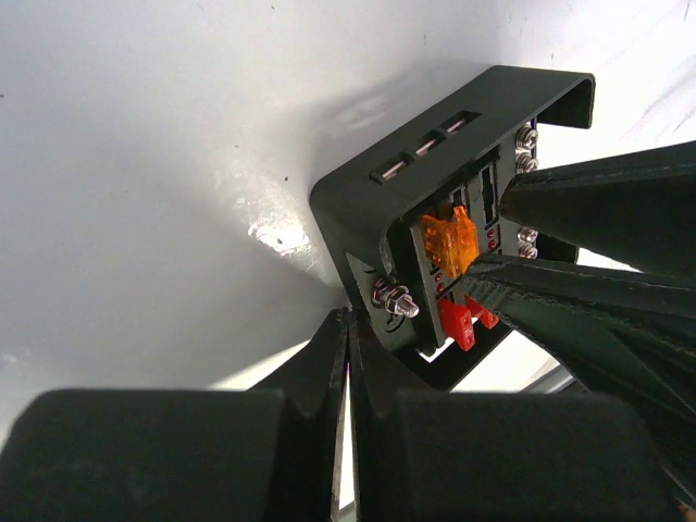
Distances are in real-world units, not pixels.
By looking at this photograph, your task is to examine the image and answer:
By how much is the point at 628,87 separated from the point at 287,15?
204mm

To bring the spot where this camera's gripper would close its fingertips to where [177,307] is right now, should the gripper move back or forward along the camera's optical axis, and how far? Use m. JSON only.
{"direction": "back", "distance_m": 0.028}

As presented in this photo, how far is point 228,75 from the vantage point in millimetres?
103

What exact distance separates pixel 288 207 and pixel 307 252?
0.018m

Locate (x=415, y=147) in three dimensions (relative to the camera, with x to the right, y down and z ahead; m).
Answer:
(0.020, -0.034, 0.127)

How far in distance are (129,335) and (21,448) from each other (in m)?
0.092

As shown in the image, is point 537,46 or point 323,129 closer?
point 323,129

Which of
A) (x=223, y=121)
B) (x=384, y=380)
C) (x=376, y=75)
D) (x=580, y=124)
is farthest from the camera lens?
(x=580, y=124)

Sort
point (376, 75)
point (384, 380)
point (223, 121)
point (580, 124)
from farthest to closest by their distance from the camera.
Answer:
point (580, 124) → point (376, 75) → point (223, 121) → point (384, 380)

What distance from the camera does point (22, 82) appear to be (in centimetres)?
8.1

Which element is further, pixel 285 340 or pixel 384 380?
pixel 285 340

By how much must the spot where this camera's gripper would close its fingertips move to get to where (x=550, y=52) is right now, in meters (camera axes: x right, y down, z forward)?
(0.089, -0.104, 0.022)

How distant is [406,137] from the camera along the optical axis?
131mm

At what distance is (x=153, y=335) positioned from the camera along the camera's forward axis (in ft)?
0.395

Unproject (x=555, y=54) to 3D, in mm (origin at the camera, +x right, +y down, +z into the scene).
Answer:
(85, -86, 174)

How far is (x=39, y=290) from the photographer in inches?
3.88

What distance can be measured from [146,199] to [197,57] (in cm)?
3.6

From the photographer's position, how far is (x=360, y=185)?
4.60 inches

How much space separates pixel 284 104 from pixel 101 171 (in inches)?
1.89

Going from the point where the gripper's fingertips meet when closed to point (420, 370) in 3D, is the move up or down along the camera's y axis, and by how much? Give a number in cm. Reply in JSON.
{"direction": "down", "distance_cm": 2.1}

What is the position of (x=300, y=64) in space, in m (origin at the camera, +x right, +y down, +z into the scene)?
(-0.013, -0.053, 0.112)

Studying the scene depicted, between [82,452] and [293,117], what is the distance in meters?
0.102

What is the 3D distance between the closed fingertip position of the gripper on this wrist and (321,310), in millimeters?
7

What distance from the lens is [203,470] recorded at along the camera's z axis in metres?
0.030

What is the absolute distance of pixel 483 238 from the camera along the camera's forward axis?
0.464 feet

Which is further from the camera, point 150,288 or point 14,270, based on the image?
point 150,288

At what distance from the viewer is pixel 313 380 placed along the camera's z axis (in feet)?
0.276
